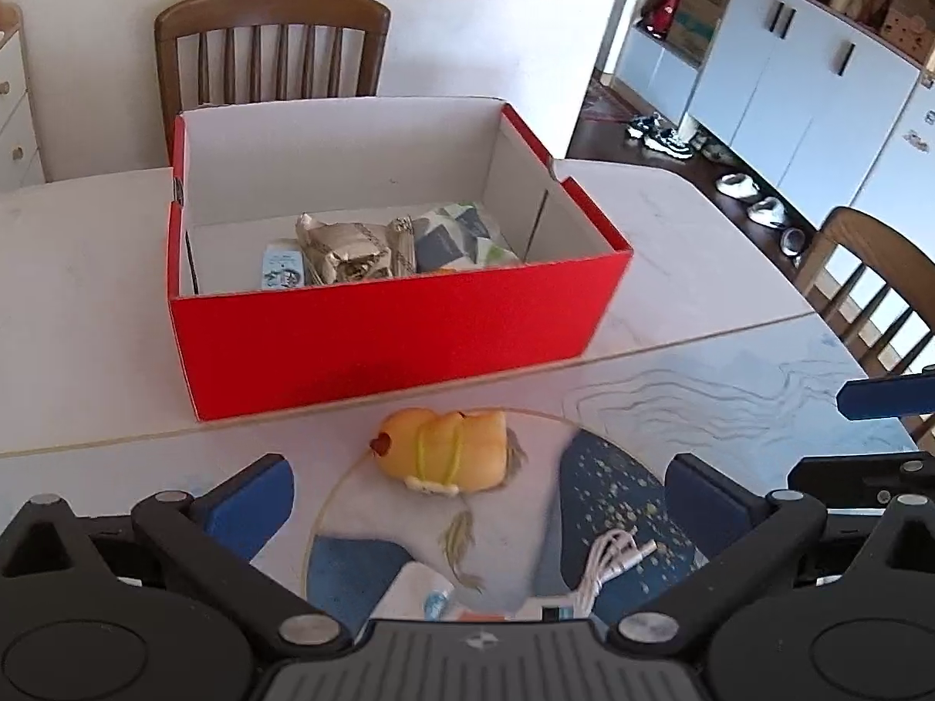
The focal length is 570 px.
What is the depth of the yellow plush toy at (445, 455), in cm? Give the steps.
Actual span ≈ 4.5 cm
Opposite edges: (445, 493), (447, 413)
Apparent span = √((447 - 445)² + (493 - 413)²) = 80 px
Distance from the camera = focal length × actual span / apparent span = 570 × 4.5 / 80 = 32.1 cm
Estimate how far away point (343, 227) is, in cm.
40.6
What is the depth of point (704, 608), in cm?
6.0
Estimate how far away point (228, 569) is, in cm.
6.7
